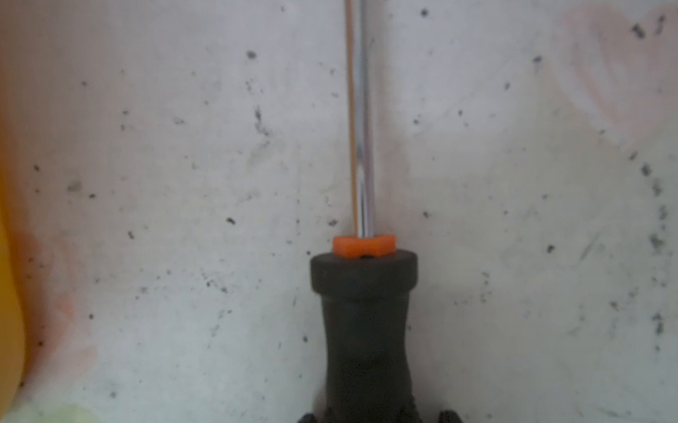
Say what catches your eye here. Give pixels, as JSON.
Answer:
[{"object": "screwdriver", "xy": [364, 329]}]

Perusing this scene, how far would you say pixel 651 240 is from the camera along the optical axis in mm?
77

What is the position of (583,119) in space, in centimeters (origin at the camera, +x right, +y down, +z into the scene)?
(6.2, -2.2, 7.8)

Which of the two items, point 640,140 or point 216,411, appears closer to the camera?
point 640,140

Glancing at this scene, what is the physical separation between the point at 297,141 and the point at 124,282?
0.205 feet

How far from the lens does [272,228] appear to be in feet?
0.30

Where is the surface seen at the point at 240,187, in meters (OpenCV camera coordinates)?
(-0.025, -0.005, 0.092)

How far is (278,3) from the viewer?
0.282ft

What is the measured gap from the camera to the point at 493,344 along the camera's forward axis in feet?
0.28

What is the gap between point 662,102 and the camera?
0.243 feet

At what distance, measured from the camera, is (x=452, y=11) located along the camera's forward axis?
0.263ft

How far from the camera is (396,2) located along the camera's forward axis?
0.08m

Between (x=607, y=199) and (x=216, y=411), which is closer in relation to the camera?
(x=607, y=199)

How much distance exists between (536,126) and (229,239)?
0.282ft

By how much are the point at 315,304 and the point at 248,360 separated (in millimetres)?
26

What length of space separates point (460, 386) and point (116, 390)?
0.10m

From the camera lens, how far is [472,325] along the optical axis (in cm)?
8.6
